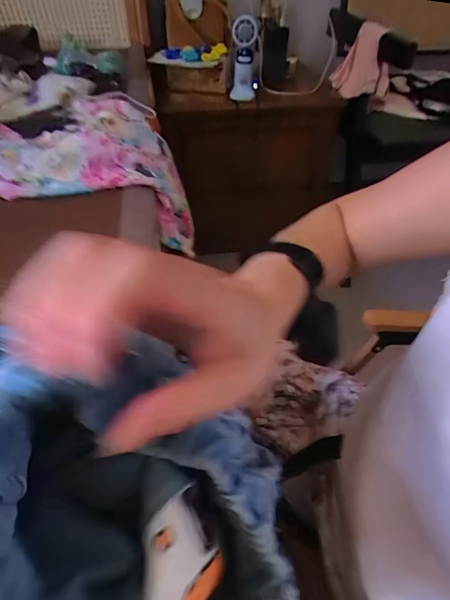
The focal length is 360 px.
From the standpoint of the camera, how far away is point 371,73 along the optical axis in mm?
907

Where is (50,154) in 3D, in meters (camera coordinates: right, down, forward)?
(-0.248, -0.207, 0.519)

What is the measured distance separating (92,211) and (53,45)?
36.12 inches

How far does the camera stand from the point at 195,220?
1270mm

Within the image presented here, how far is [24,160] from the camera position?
1.701ft

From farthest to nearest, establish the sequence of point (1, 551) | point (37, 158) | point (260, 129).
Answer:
point (260, 129), point (37, 158), point (1, 551)

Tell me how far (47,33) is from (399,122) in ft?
3.274

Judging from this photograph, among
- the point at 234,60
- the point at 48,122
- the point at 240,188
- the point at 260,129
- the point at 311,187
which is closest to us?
the point at 48,122

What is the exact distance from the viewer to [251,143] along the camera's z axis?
1.063 meters

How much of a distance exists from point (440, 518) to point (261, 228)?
1303mm

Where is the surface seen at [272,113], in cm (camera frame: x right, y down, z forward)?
(12.6, -49.8, 97.8)

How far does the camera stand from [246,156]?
111.5 cm

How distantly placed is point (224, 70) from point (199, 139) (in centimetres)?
17.2

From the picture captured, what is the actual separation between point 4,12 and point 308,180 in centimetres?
101.1

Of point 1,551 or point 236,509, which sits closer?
point 1,551

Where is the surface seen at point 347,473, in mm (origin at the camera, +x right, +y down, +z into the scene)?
(106, 151, 314)

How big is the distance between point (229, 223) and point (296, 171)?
0.294 metres

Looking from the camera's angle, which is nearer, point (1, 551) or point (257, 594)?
point (1, 551)

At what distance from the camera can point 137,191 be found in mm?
534

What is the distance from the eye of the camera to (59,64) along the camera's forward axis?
2.757 ft

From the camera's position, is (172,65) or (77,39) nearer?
(172,65)

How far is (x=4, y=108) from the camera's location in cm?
74.4

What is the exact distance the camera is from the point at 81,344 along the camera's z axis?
0.117 metres
